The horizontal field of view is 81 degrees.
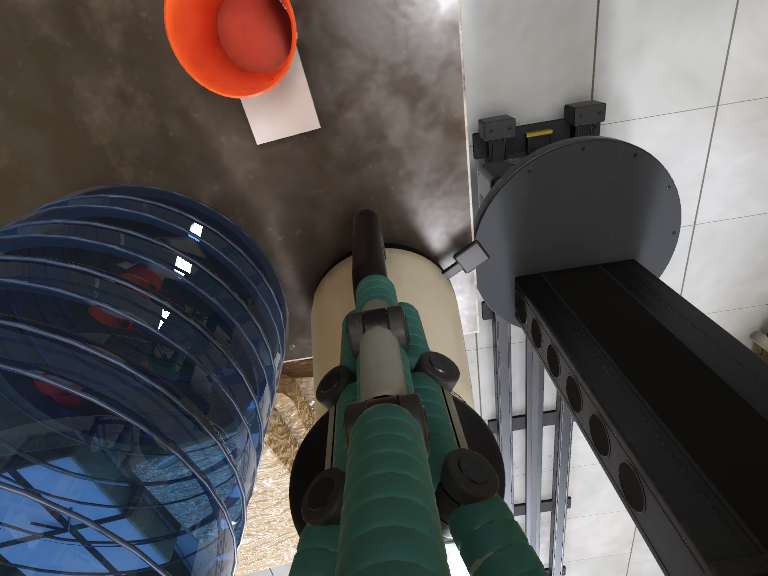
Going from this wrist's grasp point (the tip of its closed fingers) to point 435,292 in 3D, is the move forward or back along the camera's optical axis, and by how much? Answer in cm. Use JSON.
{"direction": "forward", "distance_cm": 23.4}

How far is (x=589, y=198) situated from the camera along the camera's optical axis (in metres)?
0.885

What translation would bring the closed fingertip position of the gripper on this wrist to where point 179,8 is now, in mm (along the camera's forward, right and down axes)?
(122, -134, -199)

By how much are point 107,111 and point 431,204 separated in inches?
11.87

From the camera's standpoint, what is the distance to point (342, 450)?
122 mm

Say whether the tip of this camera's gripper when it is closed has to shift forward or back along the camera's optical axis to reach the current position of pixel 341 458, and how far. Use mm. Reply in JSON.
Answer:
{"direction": "back", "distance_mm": 55}

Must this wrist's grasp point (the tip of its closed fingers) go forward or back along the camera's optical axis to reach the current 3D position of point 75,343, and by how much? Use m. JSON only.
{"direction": "forward", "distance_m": 0.043}

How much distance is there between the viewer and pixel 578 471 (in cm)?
165.0

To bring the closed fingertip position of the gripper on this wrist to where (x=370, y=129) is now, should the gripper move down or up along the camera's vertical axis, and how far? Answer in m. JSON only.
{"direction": "up", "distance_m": 0.159}

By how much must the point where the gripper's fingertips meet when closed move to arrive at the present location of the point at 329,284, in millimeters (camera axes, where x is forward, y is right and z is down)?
(260, -51, -18)

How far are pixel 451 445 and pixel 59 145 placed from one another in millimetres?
451

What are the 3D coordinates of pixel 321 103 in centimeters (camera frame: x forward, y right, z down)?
(39.7, -5.5, -16.3)

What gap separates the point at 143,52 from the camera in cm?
37.1

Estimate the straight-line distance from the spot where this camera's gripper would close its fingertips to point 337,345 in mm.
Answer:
185

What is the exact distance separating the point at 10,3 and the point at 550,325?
78.9 cm

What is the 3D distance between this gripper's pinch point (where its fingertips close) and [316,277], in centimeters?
31.2

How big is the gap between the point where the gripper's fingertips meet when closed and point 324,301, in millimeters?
253

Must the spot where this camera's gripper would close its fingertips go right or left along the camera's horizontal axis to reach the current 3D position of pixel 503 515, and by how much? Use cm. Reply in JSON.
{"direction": "right", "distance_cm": 3.0}

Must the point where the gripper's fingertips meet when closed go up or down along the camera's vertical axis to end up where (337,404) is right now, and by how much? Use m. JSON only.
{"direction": "down", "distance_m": 0.023}

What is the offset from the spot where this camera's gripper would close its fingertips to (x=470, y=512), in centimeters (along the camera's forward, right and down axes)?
(-6.9, 2.2, 3.9)
